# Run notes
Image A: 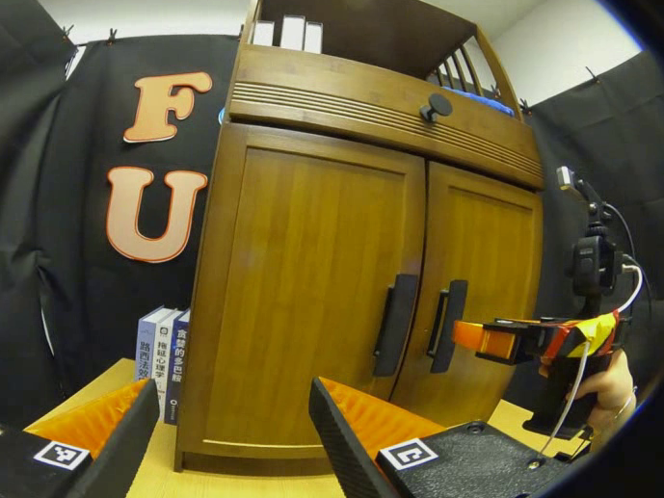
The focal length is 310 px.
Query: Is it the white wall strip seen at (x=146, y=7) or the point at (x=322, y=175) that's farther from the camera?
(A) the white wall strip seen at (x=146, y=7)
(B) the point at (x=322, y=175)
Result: A
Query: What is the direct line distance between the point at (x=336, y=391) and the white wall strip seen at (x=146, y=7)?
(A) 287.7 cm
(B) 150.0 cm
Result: B
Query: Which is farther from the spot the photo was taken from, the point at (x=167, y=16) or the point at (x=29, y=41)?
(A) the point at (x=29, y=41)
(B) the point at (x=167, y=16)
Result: B
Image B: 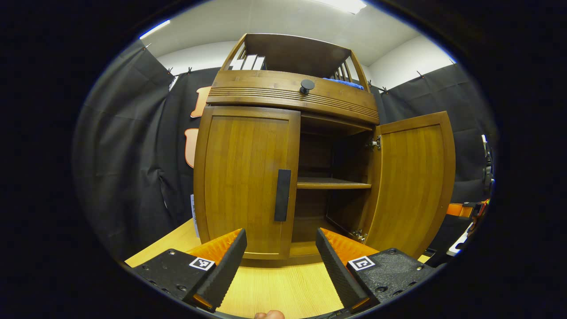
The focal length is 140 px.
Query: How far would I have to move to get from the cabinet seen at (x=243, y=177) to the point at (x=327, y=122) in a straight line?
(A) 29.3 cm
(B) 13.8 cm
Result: A
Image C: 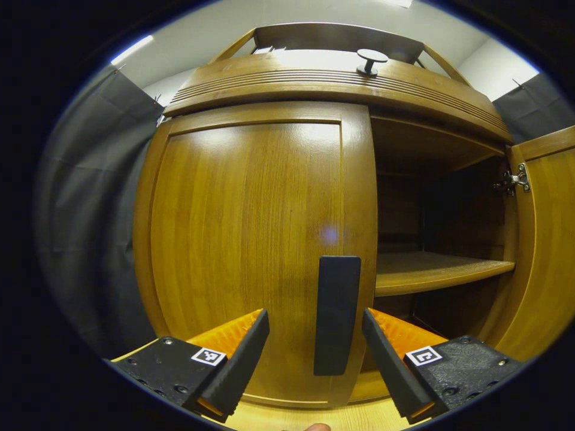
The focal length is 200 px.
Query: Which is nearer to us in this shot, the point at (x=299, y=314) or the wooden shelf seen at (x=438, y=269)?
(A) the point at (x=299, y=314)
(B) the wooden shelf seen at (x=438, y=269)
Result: A
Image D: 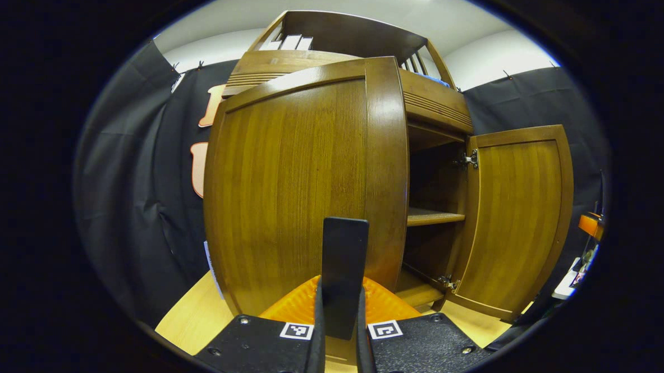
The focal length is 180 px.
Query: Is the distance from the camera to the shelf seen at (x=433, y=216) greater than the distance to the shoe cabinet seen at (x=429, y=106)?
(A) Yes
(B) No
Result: A
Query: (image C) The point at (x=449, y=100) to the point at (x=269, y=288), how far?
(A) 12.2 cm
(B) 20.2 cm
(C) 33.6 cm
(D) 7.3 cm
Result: C
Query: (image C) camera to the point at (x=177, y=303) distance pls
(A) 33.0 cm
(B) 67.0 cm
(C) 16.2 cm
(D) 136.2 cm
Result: C
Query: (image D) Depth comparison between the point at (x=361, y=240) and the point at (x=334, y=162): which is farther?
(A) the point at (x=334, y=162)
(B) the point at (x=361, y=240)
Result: A
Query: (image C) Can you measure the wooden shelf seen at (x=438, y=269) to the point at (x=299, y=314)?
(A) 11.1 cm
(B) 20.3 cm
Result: B
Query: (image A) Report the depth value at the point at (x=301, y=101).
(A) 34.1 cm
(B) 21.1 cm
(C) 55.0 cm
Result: A
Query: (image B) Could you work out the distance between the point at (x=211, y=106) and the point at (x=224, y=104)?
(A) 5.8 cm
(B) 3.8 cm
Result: B
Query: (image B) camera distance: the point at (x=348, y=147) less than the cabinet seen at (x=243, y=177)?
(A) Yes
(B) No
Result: B
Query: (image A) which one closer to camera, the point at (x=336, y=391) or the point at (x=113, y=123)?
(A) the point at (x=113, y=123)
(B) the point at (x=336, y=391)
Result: B
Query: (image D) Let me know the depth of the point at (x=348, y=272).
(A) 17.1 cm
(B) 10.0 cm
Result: B
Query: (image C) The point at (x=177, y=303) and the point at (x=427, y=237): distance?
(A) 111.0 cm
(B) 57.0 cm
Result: B
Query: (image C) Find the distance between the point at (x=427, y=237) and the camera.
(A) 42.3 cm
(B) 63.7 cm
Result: A
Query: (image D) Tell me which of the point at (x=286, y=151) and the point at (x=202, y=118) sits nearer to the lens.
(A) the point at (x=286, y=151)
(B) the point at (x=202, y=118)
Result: A
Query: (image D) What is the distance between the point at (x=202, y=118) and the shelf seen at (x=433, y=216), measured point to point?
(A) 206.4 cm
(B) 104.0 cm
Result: B
